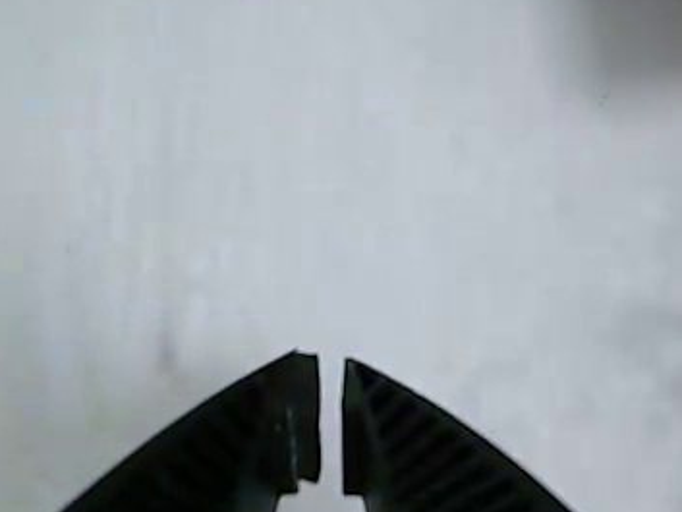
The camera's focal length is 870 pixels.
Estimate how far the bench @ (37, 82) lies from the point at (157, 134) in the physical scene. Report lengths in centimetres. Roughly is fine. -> approx 4 centimeters
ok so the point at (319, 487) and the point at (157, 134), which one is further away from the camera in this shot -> It would be the point at (157, 134).
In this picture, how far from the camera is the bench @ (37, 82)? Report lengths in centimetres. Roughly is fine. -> 23 centimeters or so.
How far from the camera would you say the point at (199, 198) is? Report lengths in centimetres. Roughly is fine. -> 20 centimeters.
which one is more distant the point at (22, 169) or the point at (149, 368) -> Looks like the point at (22, 169).
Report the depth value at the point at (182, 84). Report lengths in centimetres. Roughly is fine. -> The point at (182, 84) sits about 22 centimeters away.
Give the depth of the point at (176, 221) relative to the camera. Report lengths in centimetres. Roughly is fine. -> 20 centimeters, roughly.
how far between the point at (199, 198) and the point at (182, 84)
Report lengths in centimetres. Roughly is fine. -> They're about 3 centimeters apart.
